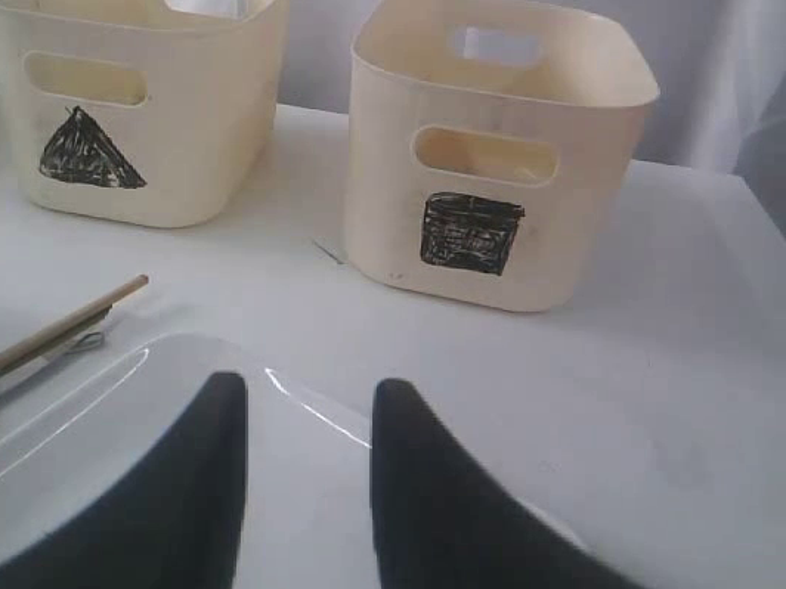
Please check if the square-marked tub seen at column 491, row 99's width goes beyond 300 mm. Write 1 for yes and 0 for no. Write 'missing' for anything that's not in the picture.
=> 0
